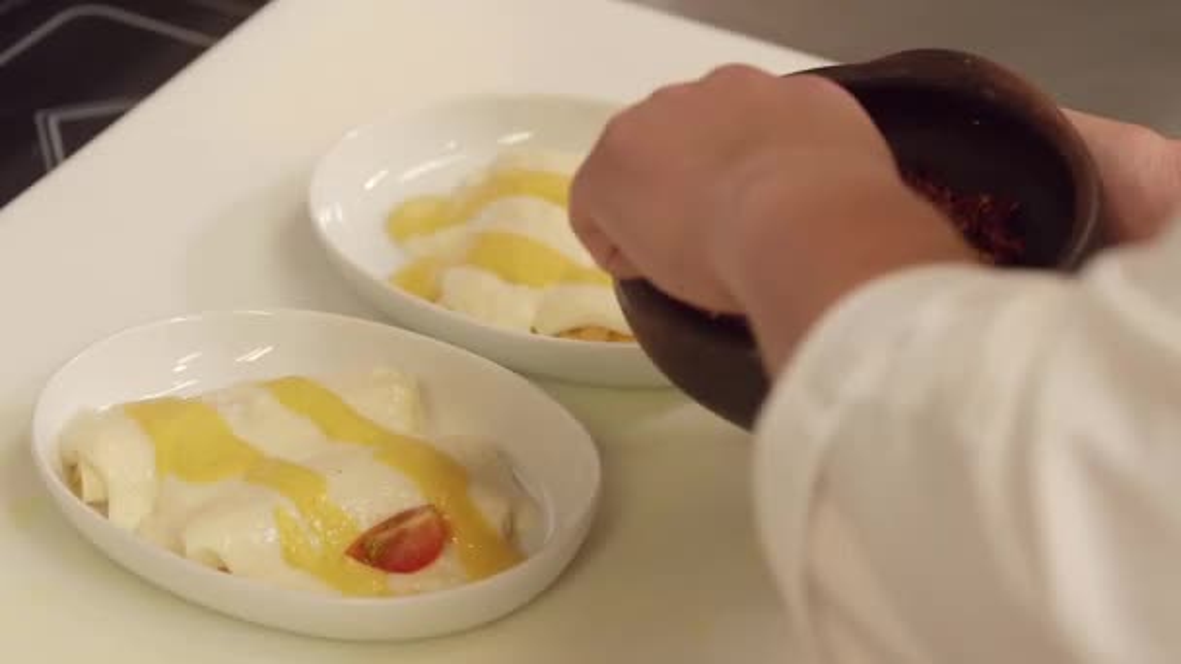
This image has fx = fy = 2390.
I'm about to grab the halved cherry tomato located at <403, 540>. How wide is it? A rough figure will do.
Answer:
2 cm
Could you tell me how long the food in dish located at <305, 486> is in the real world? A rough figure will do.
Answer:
17 cm
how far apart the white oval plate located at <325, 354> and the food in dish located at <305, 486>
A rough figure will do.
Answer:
9 cm
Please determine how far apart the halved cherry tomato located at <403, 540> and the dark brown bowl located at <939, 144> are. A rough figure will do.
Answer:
23 cm
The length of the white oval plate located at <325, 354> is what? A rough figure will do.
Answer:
21 cm
